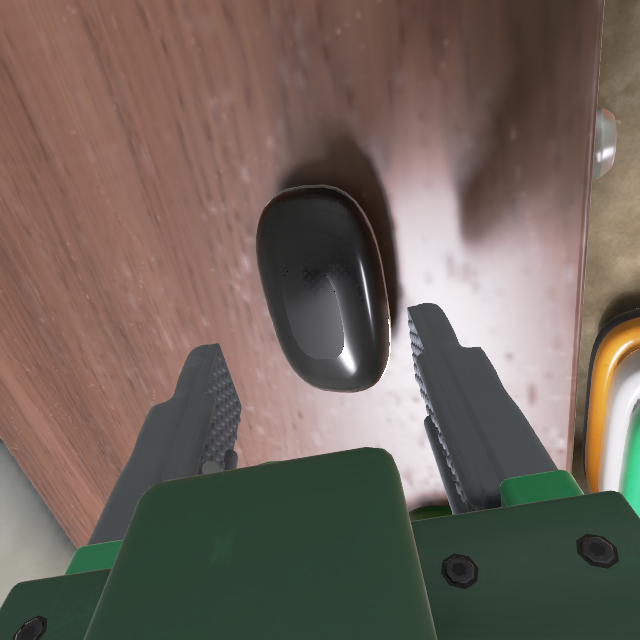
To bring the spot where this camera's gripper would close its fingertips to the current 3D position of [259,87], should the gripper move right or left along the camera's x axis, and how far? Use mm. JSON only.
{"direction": "left", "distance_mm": 23}

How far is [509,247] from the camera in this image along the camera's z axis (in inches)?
6.91

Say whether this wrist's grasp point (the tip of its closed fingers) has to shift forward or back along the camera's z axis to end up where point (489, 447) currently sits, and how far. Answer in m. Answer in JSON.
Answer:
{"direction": "back", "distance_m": 0.067}

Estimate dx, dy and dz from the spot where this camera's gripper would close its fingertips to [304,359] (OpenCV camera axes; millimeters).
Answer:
(-7, 4, 42)

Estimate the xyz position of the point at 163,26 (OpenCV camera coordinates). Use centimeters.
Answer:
(-6.0, -11.3, 17.9)

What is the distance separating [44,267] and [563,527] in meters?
0.295

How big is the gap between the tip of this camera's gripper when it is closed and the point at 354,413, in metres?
0.099

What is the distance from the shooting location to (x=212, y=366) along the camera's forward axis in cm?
14.2

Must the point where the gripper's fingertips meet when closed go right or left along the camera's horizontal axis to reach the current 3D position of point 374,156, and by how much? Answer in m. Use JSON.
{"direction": "right", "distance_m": 0.021}

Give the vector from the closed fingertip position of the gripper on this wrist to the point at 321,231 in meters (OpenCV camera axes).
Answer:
(0.001, -0.045, 0.011)

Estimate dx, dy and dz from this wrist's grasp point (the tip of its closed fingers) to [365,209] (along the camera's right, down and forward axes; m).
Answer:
(0.018, -0.058, 0.030)

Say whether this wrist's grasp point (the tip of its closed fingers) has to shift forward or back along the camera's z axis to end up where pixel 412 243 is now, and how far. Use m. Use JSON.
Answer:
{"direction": "forward", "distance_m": 0.031}

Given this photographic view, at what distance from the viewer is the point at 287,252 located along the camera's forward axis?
0.176 m

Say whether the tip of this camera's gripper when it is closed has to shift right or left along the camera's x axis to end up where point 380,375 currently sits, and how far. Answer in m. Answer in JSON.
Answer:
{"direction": "right", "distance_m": 0.026}

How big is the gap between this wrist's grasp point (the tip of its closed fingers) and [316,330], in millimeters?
33

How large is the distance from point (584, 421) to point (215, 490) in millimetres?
1130

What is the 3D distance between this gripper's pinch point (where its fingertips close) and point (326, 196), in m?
0.059

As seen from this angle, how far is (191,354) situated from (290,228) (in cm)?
5.9

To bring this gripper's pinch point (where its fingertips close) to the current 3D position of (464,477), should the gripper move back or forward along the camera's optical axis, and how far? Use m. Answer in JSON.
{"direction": "back", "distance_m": 0.070}

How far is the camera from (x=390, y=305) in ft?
0.677
